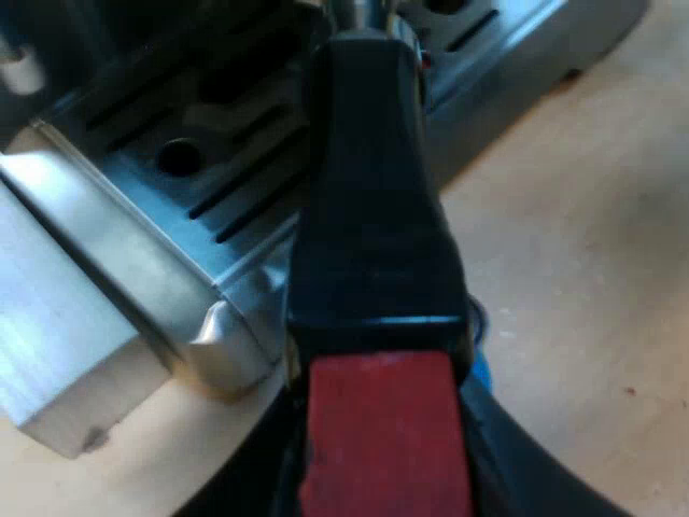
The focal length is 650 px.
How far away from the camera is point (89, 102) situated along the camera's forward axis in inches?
11.61

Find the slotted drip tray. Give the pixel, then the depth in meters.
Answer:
[205,162], 0.278 meters

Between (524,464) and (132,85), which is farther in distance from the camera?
(132,85)

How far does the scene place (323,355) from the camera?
0.09m

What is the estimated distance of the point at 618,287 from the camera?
1.012ft

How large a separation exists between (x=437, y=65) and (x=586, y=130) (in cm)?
10.2

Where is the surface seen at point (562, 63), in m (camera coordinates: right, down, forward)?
(0.113, -0.114, 0.354)

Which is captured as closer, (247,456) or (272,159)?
(247,456)

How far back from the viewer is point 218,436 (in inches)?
10.96

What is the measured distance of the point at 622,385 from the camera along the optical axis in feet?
0.94

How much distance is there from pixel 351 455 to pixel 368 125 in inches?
2.29

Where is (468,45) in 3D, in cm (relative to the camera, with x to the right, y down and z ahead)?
(5.4, -10.7, 30.8)

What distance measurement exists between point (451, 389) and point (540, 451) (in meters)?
0.01

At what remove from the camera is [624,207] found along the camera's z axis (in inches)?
12.96

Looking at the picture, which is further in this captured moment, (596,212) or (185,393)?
(596,212)

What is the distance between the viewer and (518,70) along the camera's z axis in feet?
1.07

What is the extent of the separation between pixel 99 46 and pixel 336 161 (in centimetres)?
23.1

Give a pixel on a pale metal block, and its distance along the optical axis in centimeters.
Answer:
(65,355), 24.2 centimeters

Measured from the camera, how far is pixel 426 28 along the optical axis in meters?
0.31
